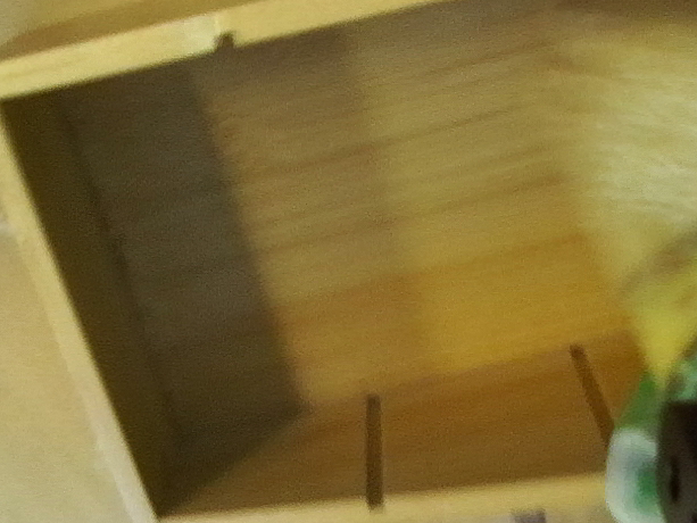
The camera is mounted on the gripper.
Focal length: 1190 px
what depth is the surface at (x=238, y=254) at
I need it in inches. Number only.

13.2

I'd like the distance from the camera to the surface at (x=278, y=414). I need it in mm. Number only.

350

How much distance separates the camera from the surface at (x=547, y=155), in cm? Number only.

32.5

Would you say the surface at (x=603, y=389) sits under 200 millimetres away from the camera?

no

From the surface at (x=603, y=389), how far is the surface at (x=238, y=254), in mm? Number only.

107

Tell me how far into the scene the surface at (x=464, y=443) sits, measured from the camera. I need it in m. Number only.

0.306

